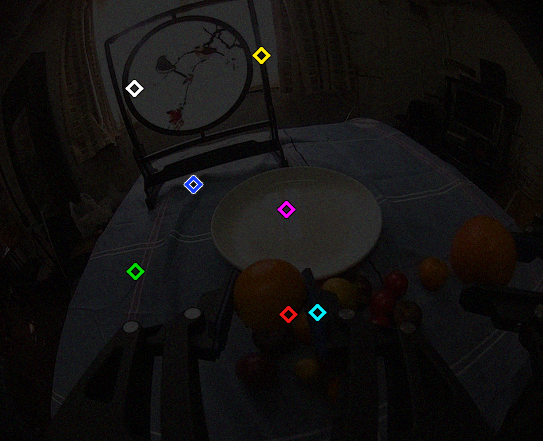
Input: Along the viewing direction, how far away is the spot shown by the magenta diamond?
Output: about 13.8 inches
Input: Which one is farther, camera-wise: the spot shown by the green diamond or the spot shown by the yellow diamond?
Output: the spot shown by the yellow diamond
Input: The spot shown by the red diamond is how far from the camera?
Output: about 3.5 inches
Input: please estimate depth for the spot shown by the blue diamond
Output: about 18.9 inches
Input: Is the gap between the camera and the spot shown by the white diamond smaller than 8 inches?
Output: nope
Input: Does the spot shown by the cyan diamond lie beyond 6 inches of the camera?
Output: nope
